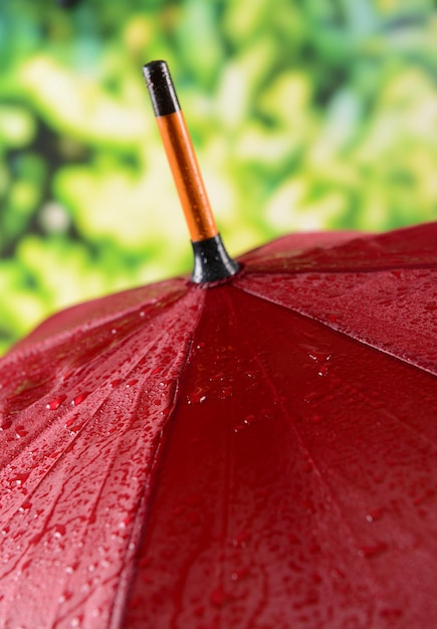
the black umbrella tip near (161, 88) ↔ the wooden umbrella shaft near (188, 178) distance: 37 millimeters.
estimated width of the wooden umbrella shaft near (188, 178): 10 millimeters.
the black umbrella tip near (161, 88) len: 21 millimeters.
